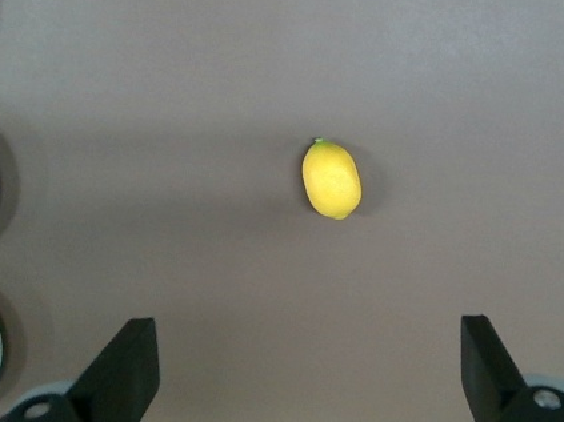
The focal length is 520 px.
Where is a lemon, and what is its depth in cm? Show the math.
Location: (331, 177)
Opposite edges: (322, 139), (340, 218)
Span in pixels = √((340 − 322)² + (218 − 139)²) = 81 px
Actual span ≈ 9.0 cm
Depth = focal length × actual span ÷ span in pixels = 520 × 9.0 ÷ 81 = 57.8 cm
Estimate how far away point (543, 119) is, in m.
0.596
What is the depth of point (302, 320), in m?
0.635
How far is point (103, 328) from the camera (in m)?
0.643
